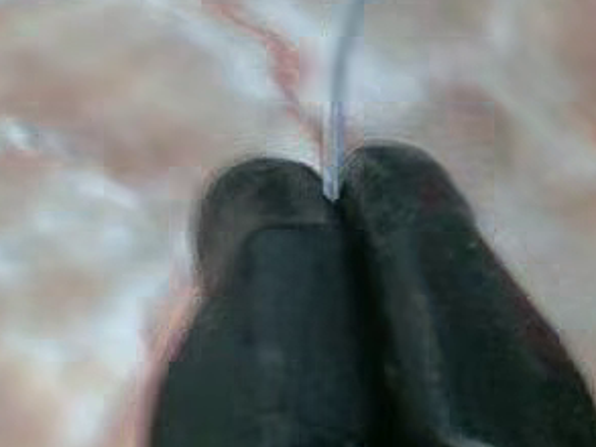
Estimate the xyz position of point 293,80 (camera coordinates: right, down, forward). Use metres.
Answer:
(-0.002, -0.061, 0.356)

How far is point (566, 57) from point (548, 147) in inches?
2.31

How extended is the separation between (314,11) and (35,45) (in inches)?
5.46

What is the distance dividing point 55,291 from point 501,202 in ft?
0.51

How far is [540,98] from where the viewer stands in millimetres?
331

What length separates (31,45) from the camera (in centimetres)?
40.1

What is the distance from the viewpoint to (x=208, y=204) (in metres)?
0.10

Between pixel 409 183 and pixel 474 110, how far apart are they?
0.822 feet

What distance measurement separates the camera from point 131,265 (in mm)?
285

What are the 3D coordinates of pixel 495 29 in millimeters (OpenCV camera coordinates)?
(86, -85, 368)

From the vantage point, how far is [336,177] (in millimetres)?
101

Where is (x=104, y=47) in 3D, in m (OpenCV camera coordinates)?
(-0.094, -0.085, 0.392)

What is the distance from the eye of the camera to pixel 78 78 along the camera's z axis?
37.5 cm

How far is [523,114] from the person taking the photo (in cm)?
32.5

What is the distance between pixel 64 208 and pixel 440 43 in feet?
0.58

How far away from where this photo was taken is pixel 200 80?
0.36 meters

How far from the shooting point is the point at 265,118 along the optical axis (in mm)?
339
